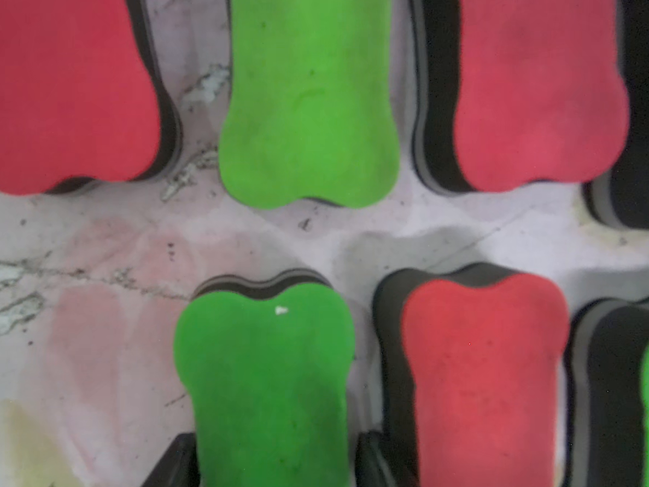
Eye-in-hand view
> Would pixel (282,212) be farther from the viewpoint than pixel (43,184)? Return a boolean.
true
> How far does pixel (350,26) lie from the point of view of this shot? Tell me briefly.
7 cm from the camera.
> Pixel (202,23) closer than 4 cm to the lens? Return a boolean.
false
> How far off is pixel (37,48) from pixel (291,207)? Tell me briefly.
Around 6 cm, point to point.
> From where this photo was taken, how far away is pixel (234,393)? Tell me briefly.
8 cm.
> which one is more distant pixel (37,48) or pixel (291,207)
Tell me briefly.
pixel (291,207)
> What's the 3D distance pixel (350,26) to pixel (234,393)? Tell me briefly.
I get 7 cm.
